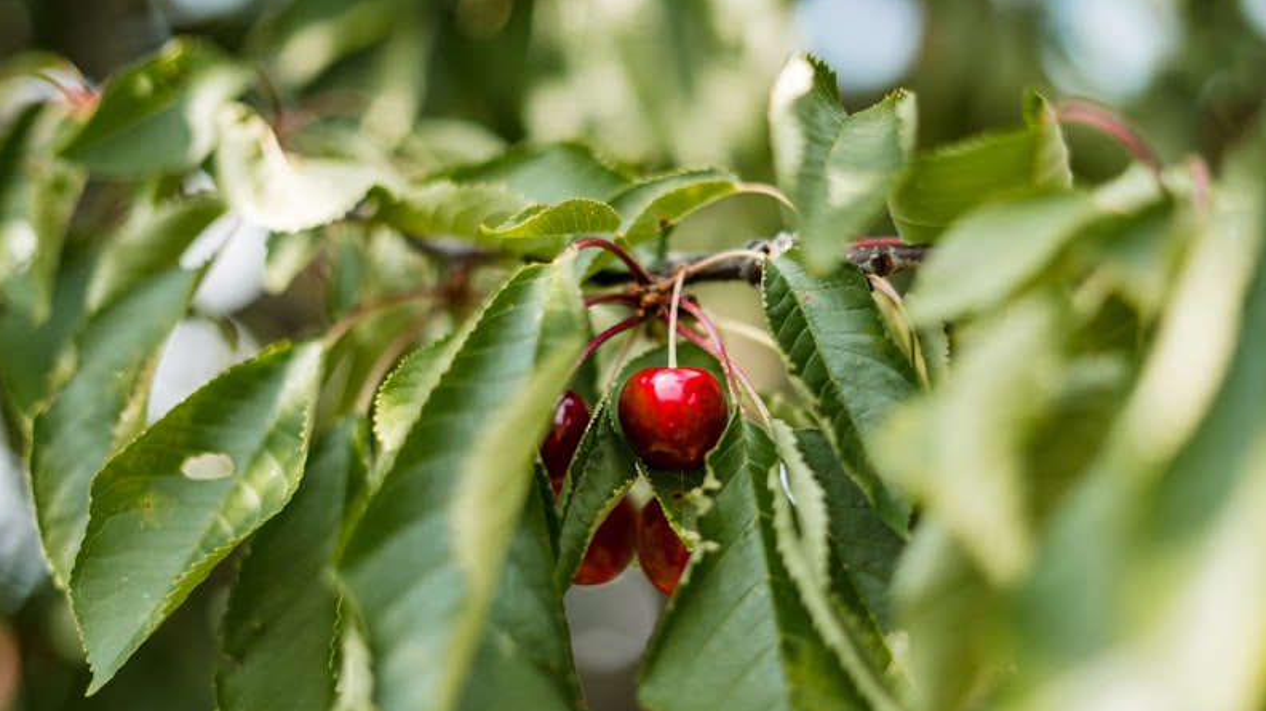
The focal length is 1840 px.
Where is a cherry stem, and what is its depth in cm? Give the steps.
Position in the image: (673, 318)
Edges: (668, 366), (681, 269)
Size in pixels = √((681 − 668)² + (366 − 269)²) = 98 px
True size ≈ 1.9 cm
Distance from the camera = focal length × true size ÷ size in pixels = 1840 × 1.9 ÷ 98 = 35.7 cm
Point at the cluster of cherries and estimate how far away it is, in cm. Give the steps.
Position in the image: (657, 441)
Edges: (608, 580), (668, 368)
Size in pixels = √((668 − 608)² + (580 − 368)²) = 220 px
True size ≈ 4.2 cm
Distance from the camera = focal length × true size ÷ size in pixels = 1840 × 4.2 ÷ 220 = 35.1 cm
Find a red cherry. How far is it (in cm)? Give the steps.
Position in the image: (672, 416)
Edges: (616, 408), (724, 422)
Size in pixels = √((724 − 616)² + (422 − 408)²) = 109 px
True size ≈ 2.0 cm
Distance from the camera = focal length × true size ÷ size in pixels = 1840 × 2.0 ÷ 109 = 33.8 cm
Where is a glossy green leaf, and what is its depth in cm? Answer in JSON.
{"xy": [457, 499], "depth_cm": 27.8}
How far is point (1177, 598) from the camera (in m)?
0.221
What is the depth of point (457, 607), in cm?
26.7
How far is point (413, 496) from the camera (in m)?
0.282
